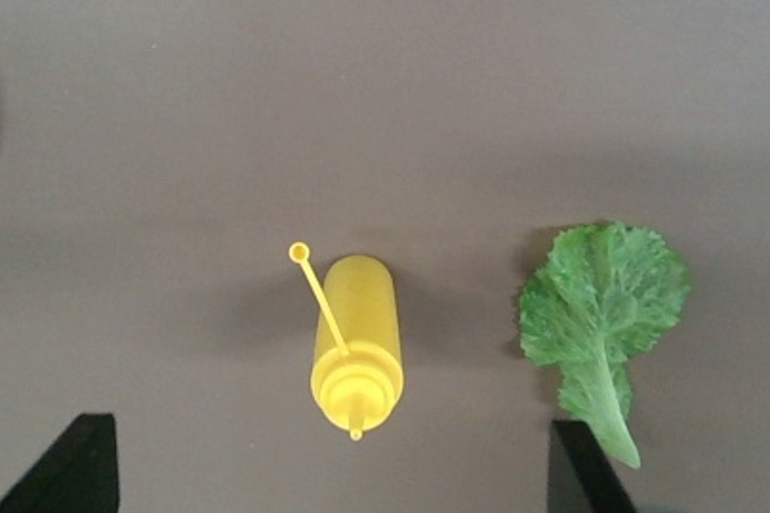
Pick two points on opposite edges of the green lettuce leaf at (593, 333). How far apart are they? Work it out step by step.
Real span ≈ 9.5 cm
Edge pixels: (521, 313), (647, 349)
Span in the image = √((647 - 521)² + (349 - 313)²) = 131 px
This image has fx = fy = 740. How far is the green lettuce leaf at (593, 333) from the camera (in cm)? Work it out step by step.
Distance = focal length × real span / span in the image = 740 × 9.5 / 131 = 53.7 cm
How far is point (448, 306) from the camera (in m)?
0.519
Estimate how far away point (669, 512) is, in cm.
56.5
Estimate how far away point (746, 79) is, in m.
0.492
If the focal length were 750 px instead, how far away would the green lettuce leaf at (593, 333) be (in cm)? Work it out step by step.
Distance = focal length × real span / span in the image = 750 × 9.5 / 131 = 54.4 cm
